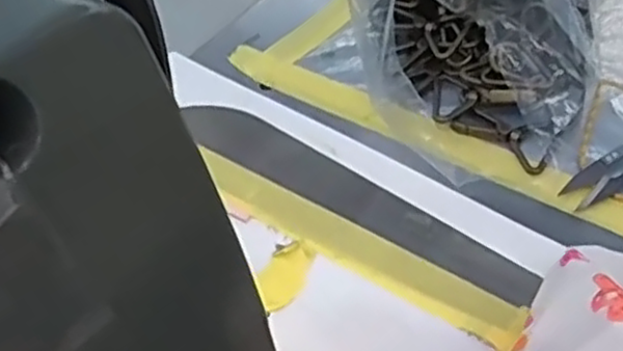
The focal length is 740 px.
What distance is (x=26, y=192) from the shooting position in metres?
0.096

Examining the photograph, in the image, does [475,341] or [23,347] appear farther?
[475,341]

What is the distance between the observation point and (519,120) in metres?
0.410

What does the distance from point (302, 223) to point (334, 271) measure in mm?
35

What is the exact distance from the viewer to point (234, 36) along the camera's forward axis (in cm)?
50.4

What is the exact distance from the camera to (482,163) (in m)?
0.402

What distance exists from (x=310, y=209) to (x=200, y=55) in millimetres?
153

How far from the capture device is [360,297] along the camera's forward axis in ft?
1.172

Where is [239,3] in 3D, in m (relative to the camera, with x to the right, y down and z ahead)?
(-0.050, -0.123, 0.541)

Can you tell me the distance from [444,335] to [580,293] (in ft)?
0.300

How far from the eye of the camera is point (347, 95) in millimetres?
450

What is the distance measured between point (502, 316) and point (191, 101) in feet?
0.745

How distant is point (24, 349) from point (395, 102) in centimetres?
33.7

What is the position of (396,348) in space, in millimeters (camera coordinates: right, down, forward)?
(40, 81, 339)

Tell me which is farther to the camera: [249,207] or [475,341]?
[249,207]

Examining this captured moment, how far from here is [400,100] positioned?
0.420 meters

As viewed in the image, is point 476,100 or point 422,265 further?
point 476,100

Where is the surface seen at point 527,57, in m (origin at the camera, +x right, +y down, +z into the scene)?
(0.125, -0.068, 0.416)

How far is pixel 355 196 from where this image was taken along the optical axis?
39.8 cm

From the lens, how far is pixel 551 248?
0.358 m

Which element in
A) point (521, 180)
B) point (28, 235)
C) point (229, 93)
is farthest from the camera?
point (229, 93)

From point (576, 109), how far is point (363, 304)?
0.165m

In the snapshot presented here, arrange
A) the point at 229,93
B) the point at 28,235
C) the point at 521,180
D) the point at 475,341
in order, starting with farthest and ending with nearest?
1. the point at 229,93
2. the point at 521,180
3. the point at 475,341
4. the point at 28,235
